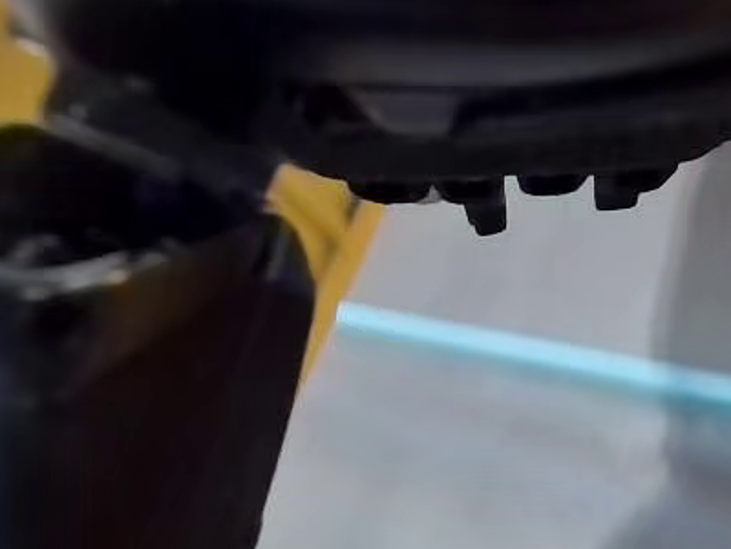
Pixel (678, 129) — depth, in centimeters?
5.7cm

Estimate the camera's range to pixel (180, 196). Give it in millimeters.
60mm

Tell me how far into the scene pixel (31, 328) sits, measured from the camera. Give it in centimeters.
4.7cm

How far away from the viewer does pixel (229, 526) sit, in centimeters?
6.9cm

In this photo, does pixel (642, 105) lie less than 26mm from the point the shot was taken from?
no

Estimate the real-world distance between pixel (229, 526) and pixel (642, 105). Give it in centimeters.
6.7cm

